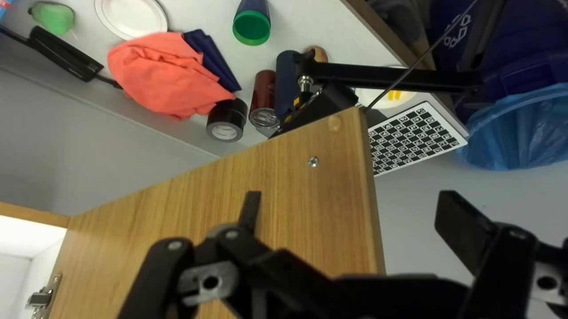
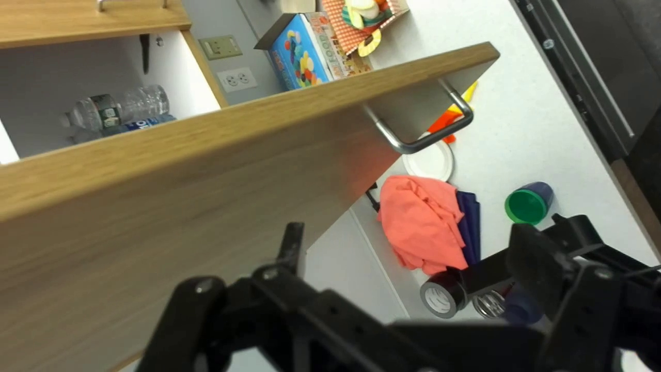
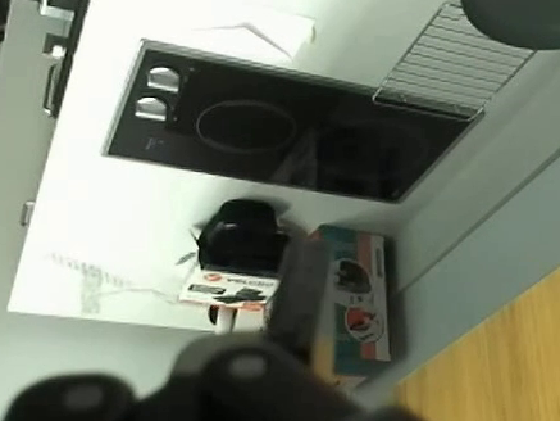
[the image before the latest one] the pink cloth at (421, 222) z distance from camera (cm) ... 105.9
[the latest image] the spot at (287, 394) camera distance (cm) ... 11.2
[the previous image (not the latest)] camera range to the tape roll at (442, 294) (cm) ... 106.2
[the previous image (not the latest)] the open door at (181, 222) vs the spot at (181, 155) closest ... spot at (181, 155)
